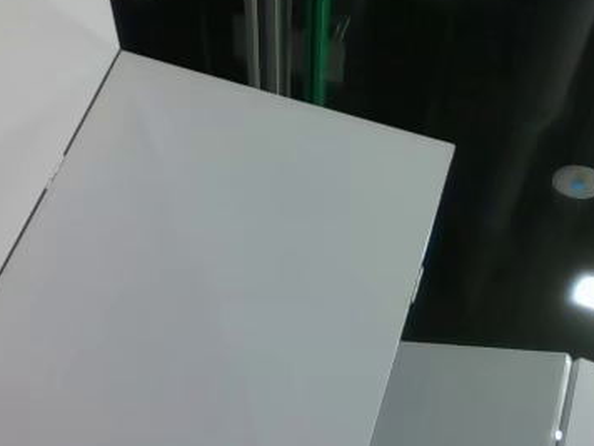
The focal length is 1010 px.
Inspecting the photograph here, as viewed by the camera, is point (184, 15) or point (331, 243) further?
point (184, 15)

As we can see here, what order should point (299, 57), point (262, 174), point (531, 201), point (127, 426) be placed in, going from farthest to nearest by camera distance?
1. point (531, 201)
2. point (299, 57)
3. point (262, 174)
4. point (127, 426)

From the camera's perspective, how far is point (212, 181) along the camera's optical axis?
1.03 m

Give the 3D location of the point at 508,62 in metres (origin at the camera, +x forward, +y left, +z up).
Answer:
(2.909, -0.606, 0.460)

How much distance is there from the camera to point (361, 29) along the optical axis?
294.2 cm

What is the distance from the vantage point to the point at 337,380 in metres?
0.94

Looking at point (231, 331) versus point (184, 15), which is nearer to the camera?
point (231, 331)

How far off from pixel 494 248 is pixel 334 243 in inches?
113.30

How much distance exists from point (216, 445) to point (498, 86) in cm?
228.8

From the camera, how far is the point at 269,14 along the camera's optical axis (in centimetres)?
256.3

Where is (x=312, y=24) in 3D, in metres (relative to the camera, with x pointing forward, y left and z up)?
(2.559, -0.040, 0.498)

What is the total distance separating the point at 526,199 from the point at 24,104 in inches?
114.22

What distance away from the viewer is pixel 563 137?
335.1 cm

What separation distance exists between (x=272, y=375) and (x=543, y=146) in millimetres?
2451

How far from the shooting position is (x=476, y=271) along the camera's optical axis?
12.844ft

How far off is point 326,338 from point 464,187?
2580 mm

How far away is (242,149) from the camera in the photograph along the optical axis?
105.6cm

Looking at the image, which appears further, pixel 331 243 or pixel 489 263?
pixel 489 263

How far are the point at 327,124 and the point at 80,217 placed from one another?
27.9cm

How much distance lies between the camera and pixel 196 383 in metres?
0.92

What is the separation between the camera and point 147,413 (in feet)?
2.97

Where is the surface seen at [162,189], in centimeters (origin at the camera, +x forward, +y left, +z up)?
(102.1, 13.4, 3.3)

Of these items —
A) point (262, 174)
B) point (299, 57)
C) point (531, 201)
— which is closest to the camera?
point (262, 174)
